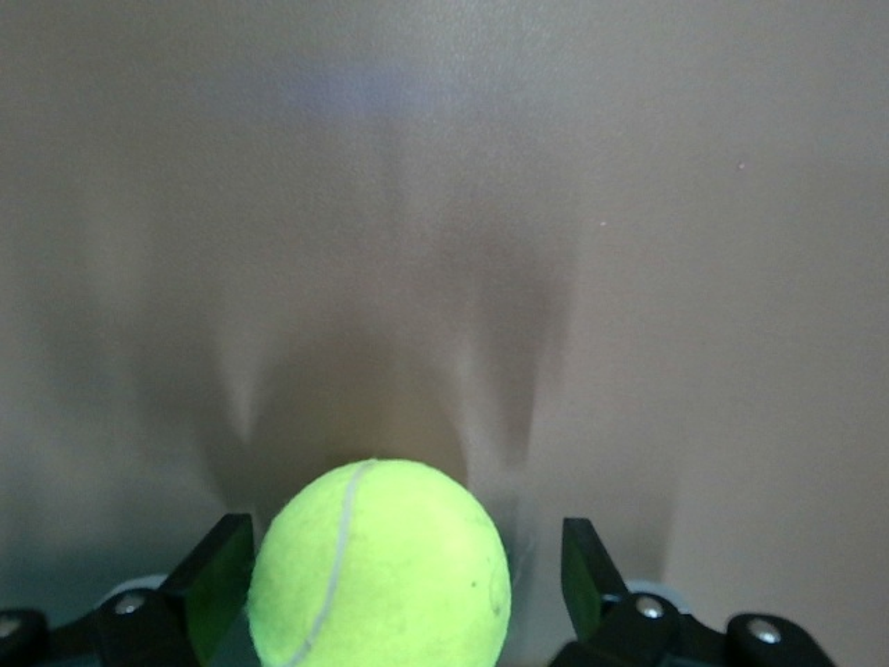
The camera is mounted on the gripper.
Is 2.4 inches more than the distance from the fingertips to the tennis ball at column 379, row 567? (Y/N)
Y
